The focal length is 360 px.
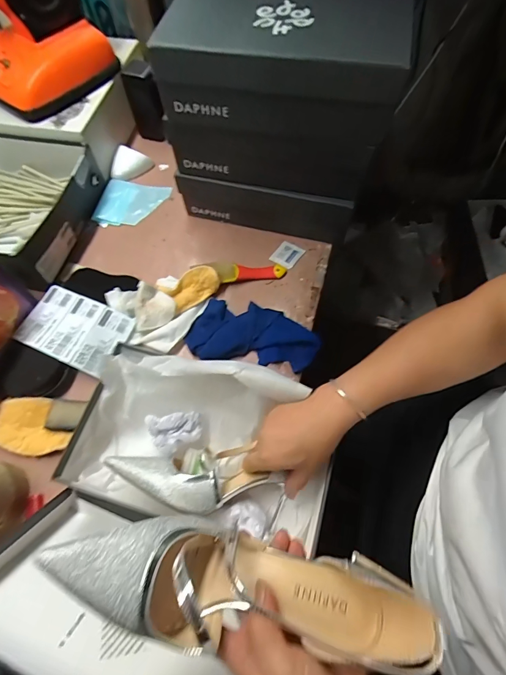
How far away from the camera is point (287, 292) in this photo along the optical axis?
1.947 ft

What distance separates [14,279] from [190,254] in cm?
27.0

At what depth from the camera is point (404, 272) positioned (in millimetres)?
1058

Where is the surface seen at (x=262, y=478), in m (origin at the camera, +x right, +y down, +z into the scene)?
(0.011, 0.164, 0.422)

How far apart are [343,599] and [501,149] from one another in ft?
3.137

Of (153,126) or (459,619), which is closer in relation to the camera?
(459,619)

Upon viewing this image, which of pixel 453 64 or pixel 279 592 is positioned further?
pixel 453 64

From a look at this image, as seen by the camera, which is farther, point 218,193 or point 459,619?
point 218,193

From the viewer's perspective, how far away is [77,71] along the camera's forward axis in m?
0.628

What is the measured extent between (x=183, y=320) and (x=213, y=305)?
0.054 meters

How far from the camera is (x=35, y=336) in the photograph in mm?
533

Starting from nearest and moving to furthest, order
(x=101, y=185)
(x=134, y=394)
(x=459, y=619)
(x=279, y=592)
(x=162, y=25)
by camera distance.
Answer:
(x=279, y=592) < (x=459, y=619) < (x=134, y=394) < (x=162, y=25) < (x=101, y=185)

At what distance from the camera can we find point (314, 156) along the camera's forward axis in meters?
0.545

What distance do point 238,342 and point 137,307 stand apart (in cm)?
16.7

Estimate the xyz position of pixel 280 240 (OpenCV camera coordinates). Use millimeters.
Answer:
(49, -173, 643)

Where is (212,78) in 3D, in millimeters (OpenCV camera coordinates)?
(-49, -308, 428)

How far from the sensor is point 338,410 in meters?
0.369

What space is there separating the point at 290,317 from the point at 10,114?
60.5cm

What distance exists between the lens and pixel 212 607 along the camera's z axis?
10.63 inches

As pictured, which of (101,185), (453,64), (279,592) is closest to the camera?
(279,592)

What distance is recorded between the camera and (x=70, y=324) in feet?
1.784

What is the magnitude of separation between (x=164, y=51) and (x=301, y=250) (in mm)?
334

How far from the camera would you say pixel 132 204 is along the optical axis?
67.0 cm
